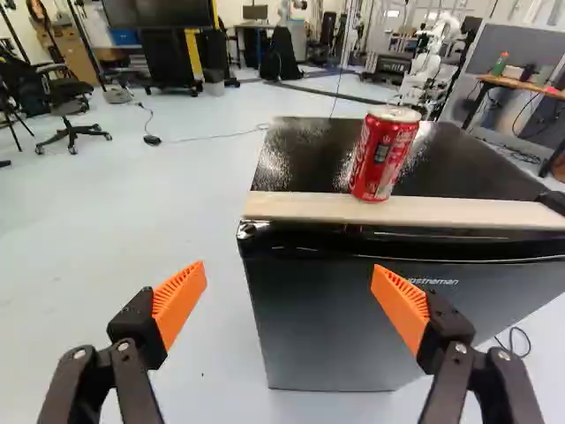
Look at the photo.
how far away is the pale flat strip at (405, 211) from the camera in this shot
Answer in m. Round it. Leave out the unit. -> 0.27
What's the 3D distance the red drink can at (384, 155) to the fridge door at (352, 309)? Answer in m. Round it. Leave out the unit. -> 0.23
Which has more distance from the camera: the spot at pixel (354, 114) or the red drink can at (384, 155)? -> spot at pixel (354, 114)
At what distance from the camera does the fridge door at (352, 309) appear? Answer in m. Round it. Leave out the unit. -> 0.32
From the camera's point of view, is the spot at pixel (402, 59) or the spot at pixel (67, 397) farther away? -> spot at pixel (402, 59)
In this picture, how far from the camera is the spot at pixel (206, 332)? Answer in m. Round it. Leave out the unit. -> 0.86
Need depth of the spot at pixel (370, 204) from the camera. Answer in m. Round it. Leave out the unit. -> 0.28
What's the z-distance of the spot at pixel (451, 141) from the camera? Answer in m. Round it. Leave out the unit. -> 0.45
